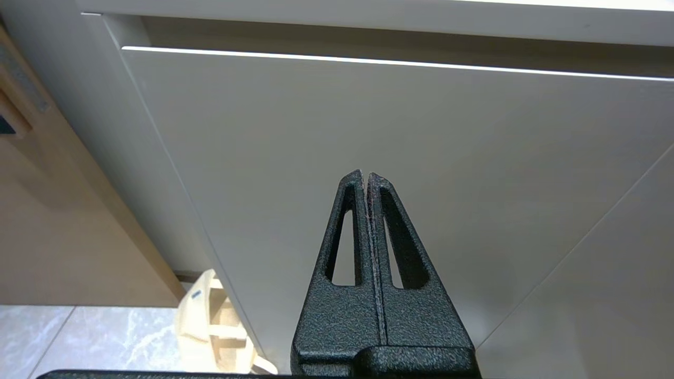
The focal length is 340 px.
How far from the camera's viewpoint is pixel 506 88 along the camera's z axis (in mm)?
196

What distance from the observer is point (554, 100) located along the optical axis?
0.20 meters

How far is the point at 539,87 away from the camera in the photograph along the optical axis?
19.5 centimetres

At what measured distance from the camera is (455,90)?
199mm

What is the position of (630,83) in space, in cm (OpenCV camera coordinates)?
(16.8, -6.4, 19.4)

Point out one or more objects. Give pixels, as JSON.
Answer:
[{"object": "cream bag", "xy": [210, 327]}]

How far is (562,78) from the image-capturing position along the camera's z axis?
0.19m

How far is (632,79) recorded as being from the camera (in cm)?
19.4

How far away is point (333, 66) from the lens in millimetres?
196

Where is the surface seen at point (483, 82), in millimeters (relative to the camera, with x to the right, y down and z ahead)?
(83, -64, 195)

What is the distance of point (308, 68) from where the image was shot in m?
0.20
